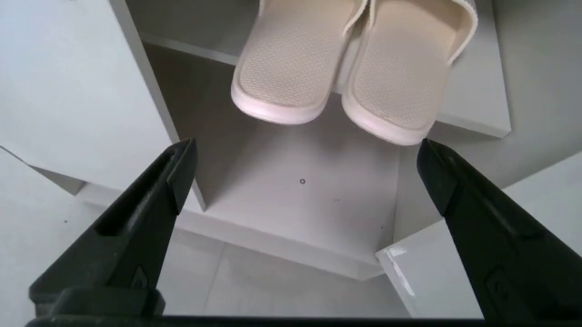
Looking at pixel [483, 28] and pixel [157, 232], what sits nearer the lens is pixel [157, 232].
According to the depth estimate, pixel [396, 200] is 18.4 inches from the camera.
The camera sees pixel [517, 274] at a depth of 2.8 inches.
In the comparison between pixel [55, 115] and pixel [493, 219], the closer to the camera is pixel [493, 219].
